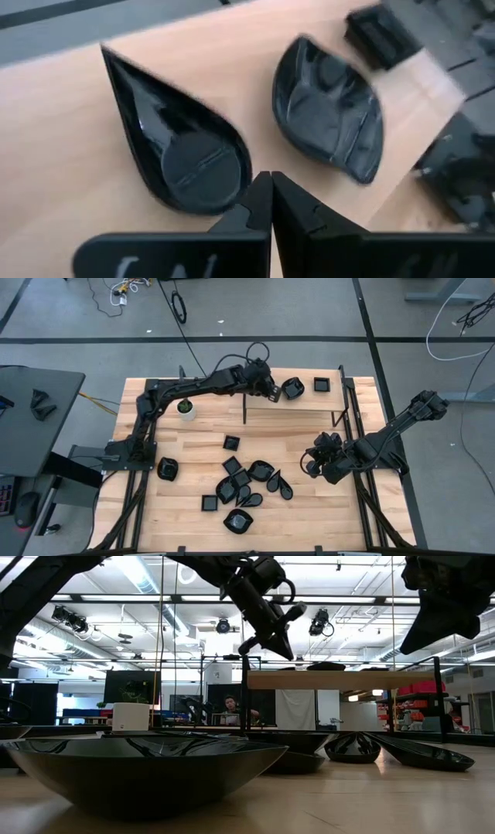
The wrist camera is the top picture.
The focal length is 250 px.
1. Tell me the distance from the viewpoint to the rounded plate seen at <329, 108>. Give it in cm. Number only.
16.8
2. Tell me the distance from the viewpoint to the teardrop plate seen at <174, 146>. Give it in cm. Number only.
12.7
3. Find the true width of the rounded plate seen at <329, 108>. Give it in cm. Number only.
8.4
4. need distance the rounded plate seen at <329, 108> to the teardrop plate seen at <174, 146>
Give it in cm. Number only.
10.3
